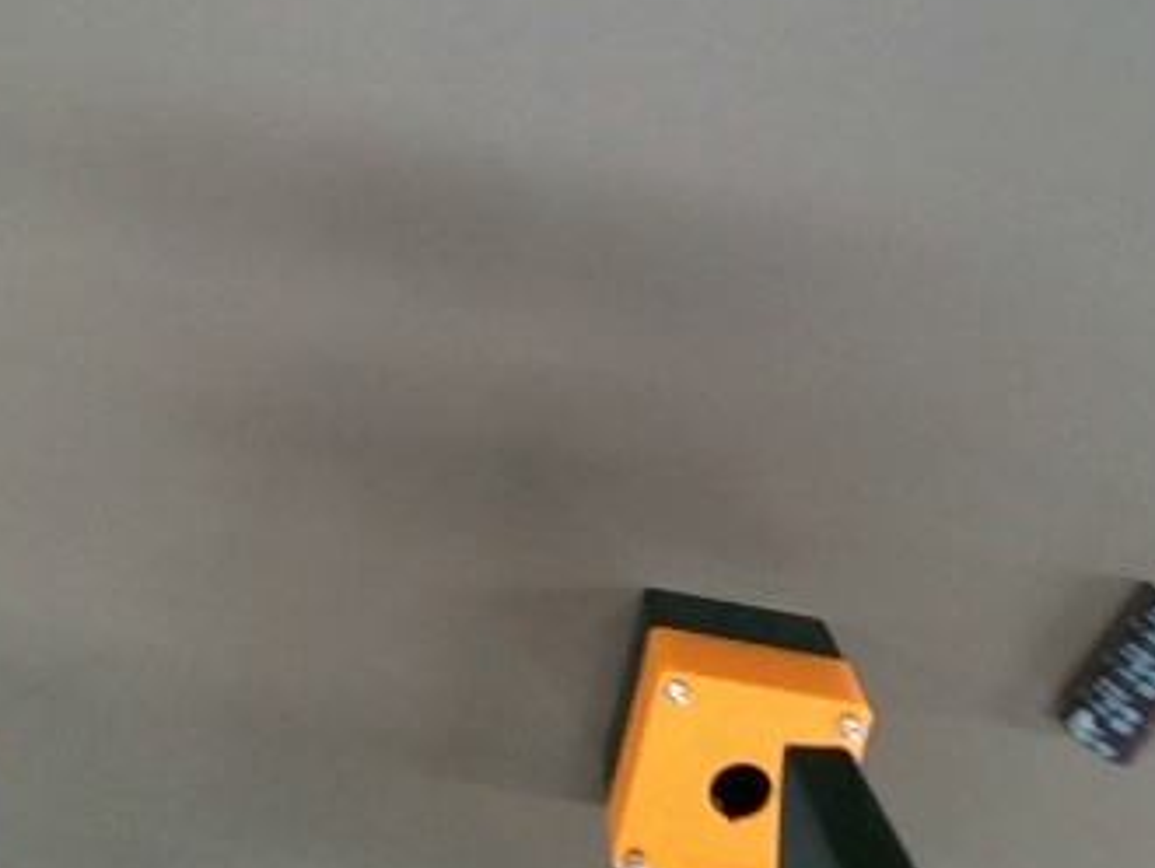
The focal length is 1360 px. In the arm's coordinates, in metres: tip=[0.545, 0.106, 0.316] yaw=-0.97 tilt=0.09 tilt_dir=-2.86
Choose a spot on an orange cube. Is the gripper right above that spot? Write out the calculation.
Orange cube: at (740, 764)
Spot straight below the gripper: (470, 272)
Offset right in the image: about 0.092 m
Offset up in the image: about -0.165 m
Image right, in the arm's axes = (cos(yaw), sin(yaw)) = (cos(-0.97), sin(-0.97)) = (0.565, -0.825)
Image up, in the arm's axes = (-sin(yaw), cos(yaw)) = (0.825, 0.565)
Move = offset right * image right + offset up * image up = 0.092 * (0.565, -0.825) + (-0.165) * (0.825, 0.565) = (-0.084, -0.169) m
Goal = tip + move = (0.545, 0.106) + (-0.084, -0.169) = (0.461, -0.063) m
Length of the move = sqrt((-0.084)^2 + (-0.169)^2) = 0.189 m
Lined up (within 0.02 m)? 0.189 >= 0.02, so no
